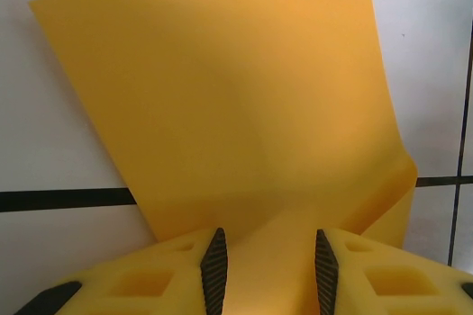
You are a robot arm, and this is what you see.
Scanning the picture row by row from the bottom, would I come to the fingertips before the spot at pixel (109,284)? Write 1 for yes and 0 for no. 0
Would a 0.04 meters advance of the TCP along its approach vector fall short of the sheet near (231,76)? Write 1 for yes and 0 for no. 0
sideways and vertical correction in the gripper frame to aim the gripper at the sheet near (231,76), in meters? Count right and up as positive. -0.010, 0.039
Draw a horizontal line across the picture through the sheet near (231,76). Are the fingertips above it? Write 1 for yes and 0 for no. 0
